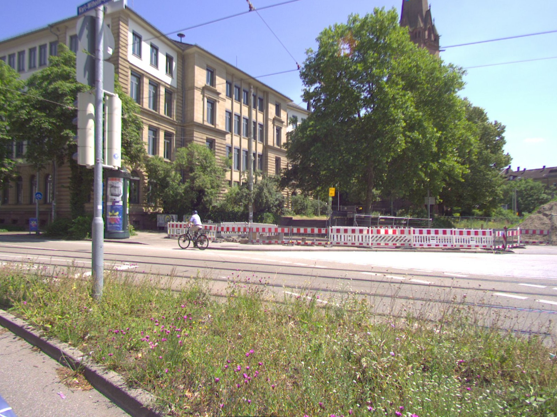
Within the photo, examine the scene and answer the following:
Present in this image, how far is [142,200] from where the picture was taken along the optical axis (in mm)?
32209

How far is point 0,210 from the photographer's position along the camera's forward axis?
34813mm

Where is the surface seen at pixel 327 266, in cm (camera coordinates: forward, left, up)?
(1120, -153, -178)

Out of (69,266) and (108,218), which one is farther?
(108,218)

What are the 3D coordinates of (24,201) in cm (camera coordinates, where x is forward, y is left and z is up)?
(3367, 2604, 68)

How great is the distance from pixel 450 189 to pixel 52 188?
4541cm

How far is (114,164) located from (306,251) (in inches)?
503

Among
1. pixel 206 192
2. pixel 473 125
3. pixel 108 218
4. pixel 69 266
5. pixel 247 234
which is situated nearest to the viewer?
pixel 69 266

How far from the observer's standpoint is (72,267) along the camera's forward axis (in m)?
9.66

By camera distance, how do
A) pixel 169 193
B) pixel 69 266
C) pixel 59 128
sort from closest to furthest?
pixel 69 266, pixel 59 128, pixel 169 193

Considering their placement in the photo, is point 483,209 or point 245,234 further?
point 483,209

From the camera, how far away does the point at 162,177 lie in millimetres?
30669

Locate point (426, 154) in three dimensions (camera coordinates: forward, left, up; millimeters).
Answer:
(31801, -13031, 4666)

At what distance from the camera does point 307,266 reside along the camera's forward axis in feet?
36.1

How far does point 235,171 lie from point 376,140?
68.4 ft

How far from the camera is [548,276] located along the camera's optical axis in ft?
31.7

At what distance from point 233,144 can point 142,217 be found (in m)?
16.5

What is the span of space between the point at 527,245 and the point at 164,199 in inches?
1057

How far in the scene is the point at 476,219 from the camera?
6652 cm

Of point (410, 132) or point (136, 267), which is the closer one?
point (136, 267)

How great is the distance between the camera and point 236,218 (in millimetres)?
28376

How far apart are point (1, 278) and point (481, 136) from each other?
42.0 meters

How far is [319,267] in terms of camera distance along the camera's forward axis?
421 inches
